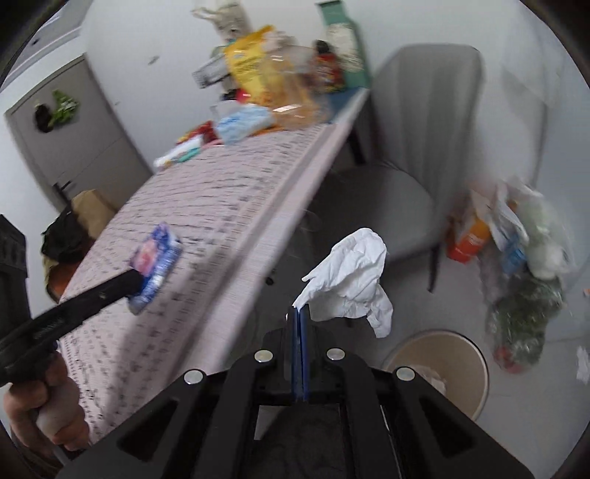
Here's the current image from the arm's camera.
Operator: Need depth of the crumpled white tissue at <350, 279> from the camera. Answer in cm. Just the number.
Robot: 12.7
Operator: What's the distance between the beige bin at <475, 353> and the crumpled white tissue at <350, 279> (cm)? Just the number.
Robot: 42.3
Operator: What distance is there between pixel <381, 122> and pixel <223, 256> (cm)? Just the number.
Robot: 71.2
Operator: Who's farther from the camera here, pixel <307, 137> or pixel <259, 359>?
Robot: pixel <307, 137>
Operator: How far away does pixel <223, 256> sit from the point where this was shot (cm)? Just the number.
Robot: 23.1
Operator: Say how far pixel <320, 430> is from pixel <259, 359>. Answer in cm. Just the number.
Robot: 26.2
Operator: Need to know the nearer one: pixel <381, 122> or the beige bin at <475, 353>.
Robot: beige bin at <475, 353>
